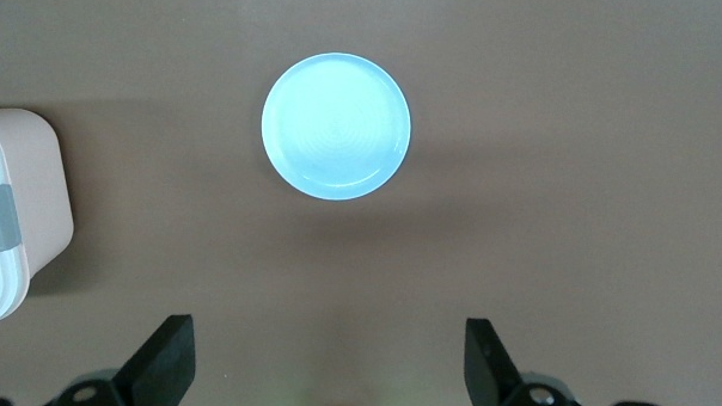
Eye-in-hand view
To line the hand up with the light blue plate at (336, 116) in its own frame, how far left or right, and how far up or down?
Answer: 2.1 cm to the left and 6.6 cm up.
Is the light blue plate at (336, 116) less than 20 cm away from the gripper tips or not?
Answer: No.
